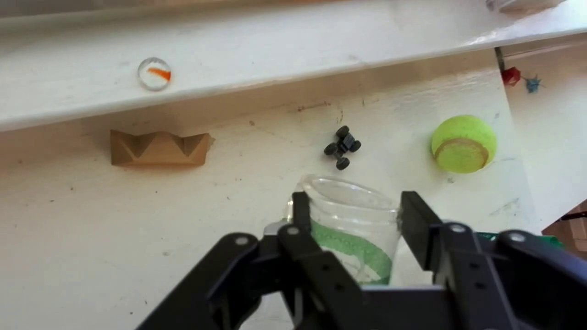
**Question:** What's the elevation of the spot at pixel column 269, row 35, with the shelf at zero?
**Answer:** 3 inches

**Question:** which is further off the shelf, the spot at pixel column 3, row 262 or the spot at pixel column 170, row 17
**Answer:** the spot at pixel column 170, row 17

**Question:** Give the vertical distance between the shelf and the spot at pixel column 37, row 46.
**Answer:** 3 inches

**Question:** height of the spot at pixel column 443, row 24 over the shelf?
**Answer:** 3 inches

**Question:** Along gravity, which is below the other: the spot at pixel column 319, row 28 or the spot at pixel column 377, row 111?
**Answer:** the spot at pixel column 377, row 111

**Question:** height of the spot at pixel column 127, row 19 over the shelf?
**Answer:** 3 inches

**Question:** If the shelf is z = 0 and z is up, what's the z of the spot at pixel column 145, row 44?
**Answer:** 3 inches

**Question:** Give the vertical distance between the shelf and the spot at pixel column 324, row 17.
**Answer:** 3 inches

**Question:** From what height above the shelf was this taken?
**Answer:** 11 inches

